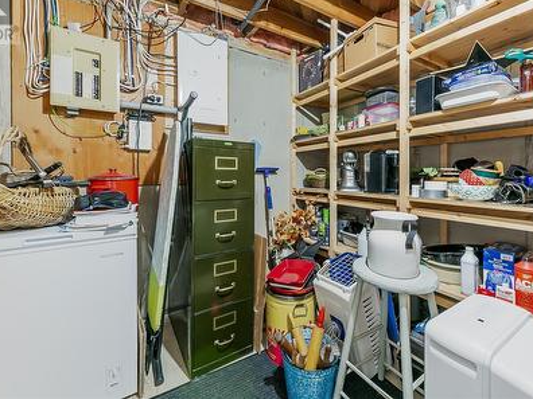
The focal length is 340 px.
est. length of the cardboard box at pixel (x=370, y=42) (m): 0.4
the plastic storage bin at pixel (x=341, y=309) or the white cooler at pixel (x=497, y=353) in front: white cooler
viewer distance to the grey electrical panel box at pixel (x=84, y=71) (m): 1.8
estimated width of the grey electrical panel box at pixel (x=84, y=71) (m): 0.4
